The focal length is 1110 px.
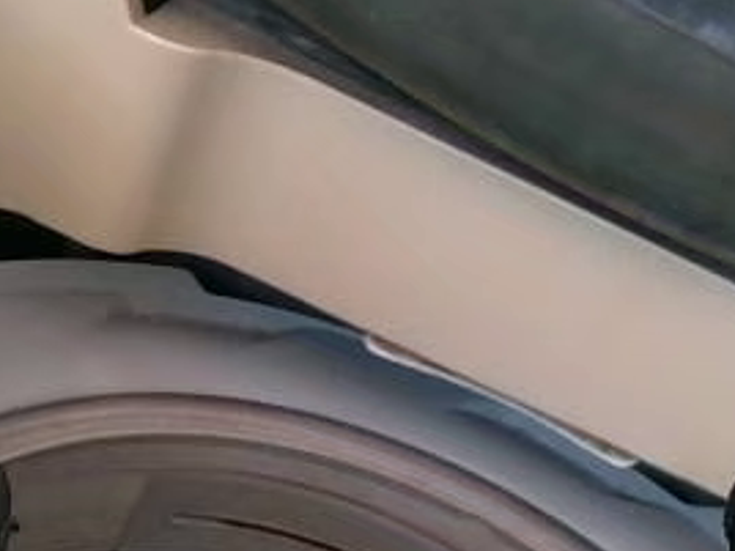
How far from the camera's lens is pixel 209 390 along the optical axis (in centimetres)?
35.7

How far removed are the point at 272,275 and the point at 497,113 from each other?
0.078 meters

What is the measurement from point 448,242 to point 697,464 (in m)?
0.099

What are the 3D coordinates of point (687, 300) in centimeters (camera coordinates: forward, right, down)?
(29.4, 8.2, 0.7)

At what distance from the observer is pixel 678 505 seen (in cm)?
37.0

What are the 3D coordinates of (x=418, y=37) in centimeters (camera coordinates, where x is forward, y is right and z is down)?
(28.7, 1.2, -5.9)

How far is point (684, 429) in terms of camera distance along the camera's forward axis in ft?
1.034

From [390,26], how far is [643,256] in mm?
87

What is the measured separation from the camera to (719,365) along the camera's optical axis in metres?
0.301

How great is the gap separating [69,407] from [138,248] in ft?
0.193

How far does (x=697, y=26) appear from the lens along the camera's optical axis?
281 millimetres

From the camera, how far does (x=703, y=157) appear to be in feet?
0.930

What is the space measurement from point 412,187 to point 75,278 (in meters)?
0.110

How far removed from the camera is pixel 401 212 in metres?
0.299

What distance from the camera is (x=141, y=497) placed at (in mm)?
376

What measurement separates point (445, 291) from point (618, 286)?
4.6 cm

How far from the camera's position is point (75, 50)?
11.01 inches

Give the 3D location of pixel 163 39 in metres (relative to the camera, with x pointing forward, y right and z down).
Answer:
(0.276, -0.050, -0.057)
